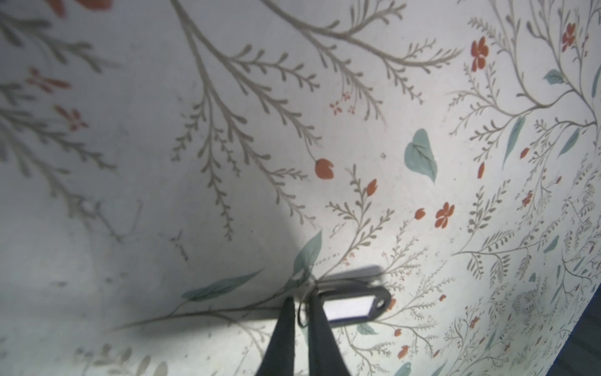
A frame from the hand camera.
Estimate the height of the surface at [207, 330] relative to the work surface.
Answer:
0.0 cm.
